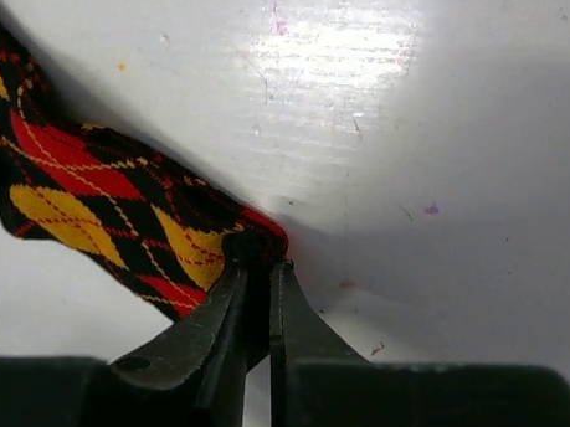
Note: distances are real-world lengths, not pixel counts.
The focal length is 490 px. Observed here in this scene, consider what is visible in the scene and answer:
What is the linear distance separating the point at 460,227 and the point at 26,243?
0.756 feet

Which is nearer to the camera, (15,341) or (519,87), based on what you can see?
(519,87)

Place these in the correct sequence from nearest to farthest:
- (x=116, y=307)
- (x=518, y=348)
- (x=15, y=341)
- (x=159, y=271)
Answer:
(x=518, y=348)
(x=159, y=271)
(x=116, y=307)
(x=15, y=341)

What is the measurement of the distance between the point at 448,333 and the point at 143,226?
0.339 ft

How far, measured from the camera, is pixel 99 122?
0.539 ft

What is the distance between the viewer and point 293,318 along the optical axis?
0.097 meters

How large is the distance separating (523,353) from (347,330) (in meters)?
0.054

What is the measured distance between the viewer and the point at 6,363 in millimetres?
34

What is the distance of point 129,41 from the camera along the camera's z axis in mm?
136

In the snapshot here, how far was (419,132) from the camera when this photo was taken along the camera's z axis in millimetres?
108

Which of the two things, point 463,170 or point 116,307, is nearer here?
point 463,170

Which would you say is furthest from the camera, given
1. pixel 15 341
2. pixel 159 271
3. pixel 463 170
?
pixel 15 341

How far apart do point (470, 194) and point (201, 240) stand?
0.082 meters

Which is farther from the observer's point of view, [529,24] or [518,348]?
[518,348]

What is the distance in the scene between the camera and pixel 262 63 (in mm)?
118

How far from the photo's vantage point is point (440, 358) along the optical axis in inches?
5.78

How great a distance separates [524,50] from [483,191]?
3.2 centimetres

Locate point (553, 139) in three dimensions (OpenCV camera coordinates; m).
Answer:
(0.052, -0.014, 0.094)

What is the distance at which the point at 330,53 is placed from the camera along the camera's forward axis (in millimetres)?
108

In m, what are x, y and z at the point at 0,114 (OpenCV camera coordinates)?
(-0.100, -0.035, 0.170)

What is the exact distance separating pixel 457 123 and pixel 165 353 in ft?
0.240

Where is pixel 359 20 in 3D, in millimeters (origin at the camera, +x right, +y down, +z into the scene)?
(15, -40, 100)

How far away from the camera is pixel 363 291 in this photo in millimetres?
147
